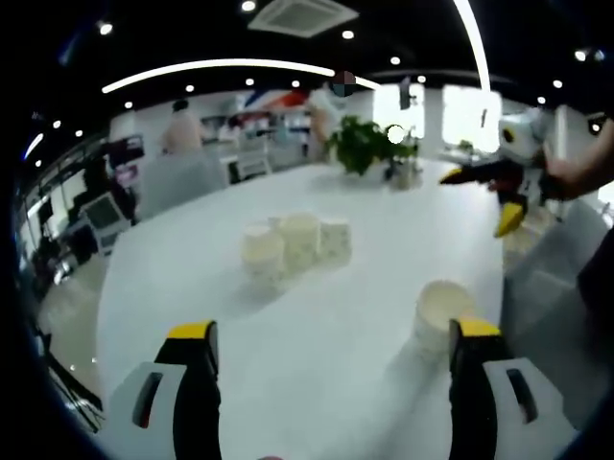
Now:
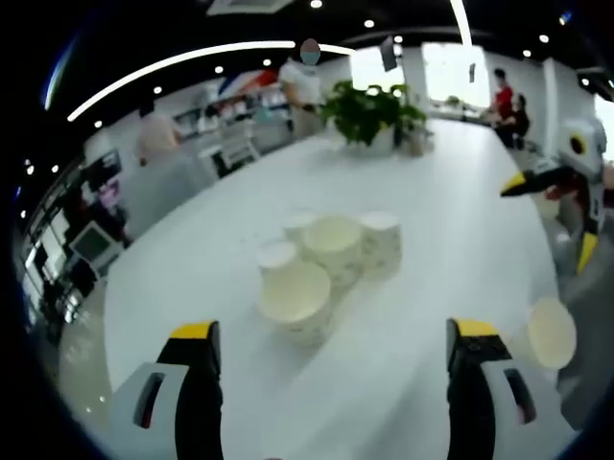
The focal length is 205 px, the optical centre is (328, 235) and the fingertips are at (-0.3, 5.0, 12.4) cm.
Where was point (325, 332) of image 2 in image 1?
[277, 285]
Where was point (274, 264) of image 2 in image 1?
[255, 234]
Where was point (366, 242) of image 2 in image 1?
[322, 236]
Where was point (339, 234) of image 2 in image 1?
[303, 224]
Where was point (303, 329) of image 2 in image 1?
[261, 274]
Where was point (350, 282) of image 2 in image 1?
[307, 264]
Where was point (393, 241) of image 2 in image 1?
[342, 236]
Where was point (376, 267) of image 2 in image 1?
[328, 256]
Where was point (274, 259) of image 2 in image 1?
[255, 231]
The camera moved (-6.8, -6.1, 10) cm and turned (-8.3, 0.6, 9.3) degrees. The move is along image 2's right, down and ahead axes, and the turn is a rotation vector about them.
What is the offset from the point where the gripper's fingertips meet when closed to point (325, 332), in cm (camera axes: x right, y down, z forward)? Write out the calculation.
Same point in image 1: (277, 285)
Lens distortion: small
With the camera's turn undone = (277, 285) rotated by (8.3, -0.6, -9.3) degrees = (282, 262)
Parallax in y = 262 − 332 = -70 px
Pixels from centre = 262 − 235 = 27 px
Depth = (focal length × move down − pixels from centre × move ahead) / parallax = (205 × (-6.1) − 27 × 10) / (-70) = (-1250.5 − 270) / (-70) = -1520.5 / (-70) = 21.7 cm
Right of the camera ≈ -0.3 cm
Down from the camera ≈ 11.0 cm
Offset = (right, down, depth) − fingertips = (-0.3, 11.0, 21.7) − (-0.3, 5.0, 12.4) = (0.0, 6.0, 9.3) cm
Between the fingers? no
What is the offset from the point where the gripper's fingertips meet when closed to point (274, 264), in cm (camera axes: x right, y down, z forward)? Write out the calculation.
Same point in image 1: (255, 234)
Lens distortion: small
With the camera's turn undone = (255, 234) rotated by (8.3, -0.6, -9.3) degrees = (250, 216)
Parallax in y = 216 − 264 = -48 px
Pixels from centre = 216 − 235 = -19 px
Depth = (focal length × move down − pixels from centre × move ahead) / parallax = (205 × (-6.1) − (-19) × 10) / (-48) = (-1250.5 − (-190)) / (-48) = -1060.5 / (-48) = 22.1 cm
Right of the camera ≈ -6.0 cm
Down from the camera ≈ 3.1 cm
Offset = (right, down, depth) − fingertips = (-6.0, 3.1, 22.1) − (-0.3, 5.0, 12.4) = (-5.7, -1.9, 9.7) cm
Between the fingers? no
